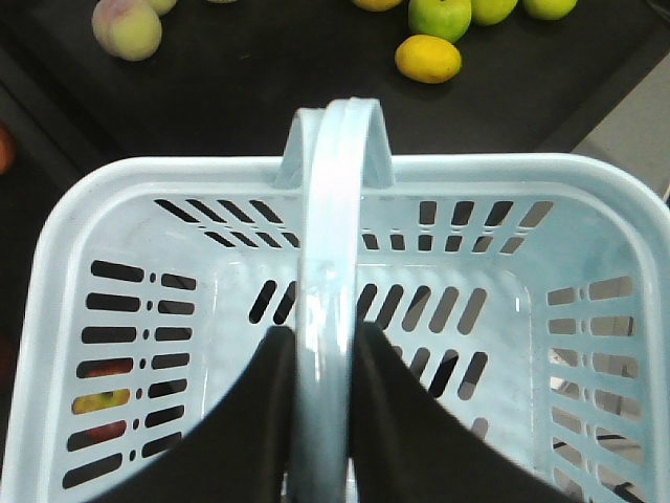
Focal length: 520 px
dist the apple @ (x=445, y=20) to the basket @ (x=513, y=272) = 0.436 metres.
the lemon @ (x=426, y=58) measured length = 0.082 metres.
